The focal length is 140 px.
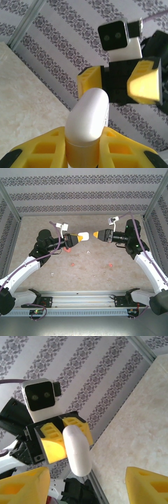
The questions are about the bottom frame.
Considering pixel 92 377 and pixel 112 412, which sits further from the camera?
pixel 112 412

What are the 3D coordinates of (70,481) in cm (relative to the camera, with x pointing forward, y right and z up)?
(54.5, -5.2, -24.6)

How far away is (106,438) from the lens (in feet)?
2.432

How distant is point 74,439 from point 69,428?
0.022 metres

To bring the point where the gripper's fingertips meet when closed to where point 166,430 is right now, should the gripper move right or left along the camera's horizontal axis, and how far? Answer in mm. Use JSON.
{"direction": "right", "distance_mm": 283}

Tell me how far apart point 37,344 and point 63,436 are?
2.165 ft

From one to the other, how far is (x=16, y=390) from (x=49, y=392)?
1.849 ft

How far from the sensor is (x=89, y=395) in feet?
2.594

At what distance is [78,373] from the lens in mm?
742

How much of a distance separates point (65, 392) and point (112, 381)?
11.04 inches

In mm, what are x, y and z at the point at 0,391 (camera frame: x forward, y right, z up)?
(669, -405, 140)

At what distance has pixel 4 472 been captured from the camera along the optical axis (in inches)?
17.50

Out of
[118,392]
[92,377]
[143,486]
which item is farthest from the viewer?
[118,392]

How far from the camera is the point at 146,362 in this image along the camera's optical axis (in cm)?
81.9

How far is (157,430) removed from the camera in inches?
19.65

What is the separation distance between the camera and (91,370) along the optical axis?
75.4 cm

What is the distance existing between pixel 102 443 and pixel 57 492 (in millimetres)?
344

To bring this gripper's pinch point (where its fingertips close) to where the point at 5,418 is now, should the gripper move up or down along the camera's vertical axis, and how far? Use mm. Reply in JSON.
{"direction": "up", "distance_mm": 41}

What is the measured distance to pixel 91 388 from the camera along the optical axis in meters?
0.781

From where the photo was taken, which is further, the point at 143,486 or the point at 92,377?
the point at 92,377

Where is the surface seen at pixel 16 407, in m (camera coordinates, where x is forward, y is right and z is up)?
(0.314, -0.153, 0.027)

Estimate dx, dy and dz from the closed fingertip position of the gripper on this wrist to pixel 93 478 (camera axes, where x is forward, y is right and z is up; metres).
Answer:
(0.555, 0.040, -0.244)

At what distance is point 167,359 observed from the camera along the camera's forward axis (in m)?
0.671

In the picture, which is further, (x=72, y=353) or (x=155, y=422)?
(x=72, y=353)

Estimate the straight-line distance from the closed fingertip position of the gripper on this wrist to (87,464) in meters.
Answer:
0.039

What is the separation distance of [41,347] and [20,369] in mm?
145

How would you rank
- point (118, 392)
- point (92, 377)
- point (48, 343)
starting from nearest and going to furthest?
point (48, 343), point (92, 377), point (118, 392)
